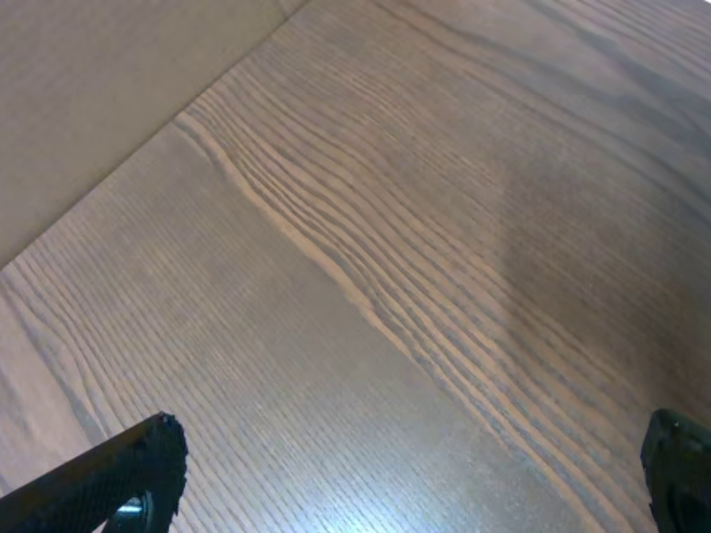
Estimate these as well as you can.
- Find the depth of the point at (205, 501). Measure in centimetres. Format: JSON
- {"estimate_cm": 30.9}
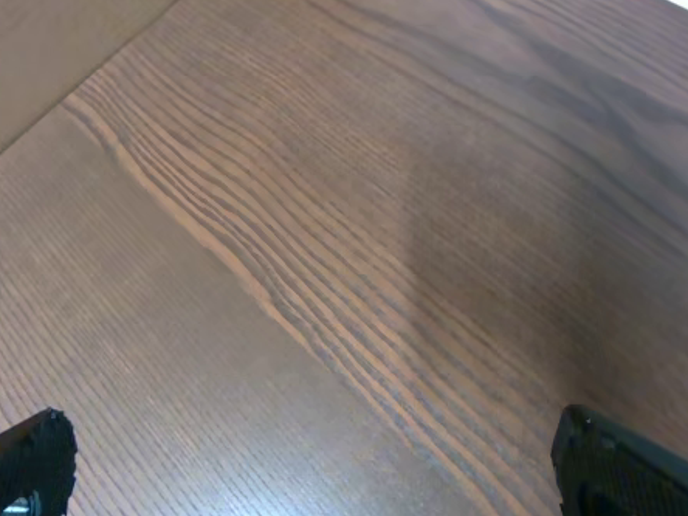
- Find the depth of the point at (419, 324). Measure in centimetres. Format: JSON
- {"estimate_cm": 30.9}
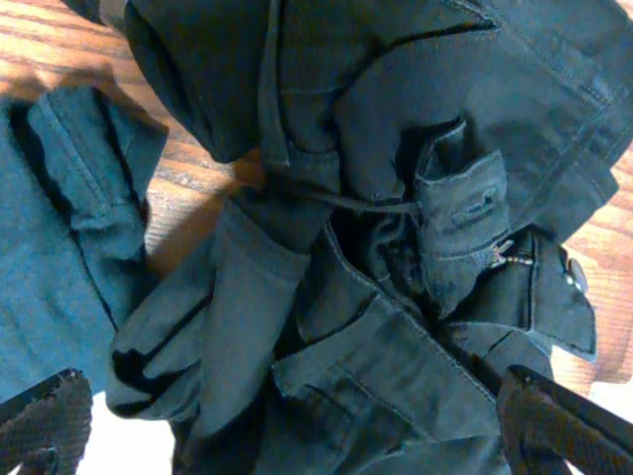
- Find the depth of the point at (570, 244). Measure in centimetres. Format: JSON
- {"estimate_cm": 26.6}
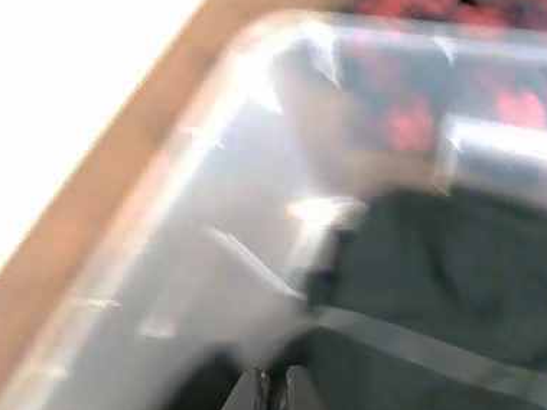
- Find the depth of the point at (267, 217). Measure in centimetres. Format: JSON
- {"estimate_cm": 25.0}
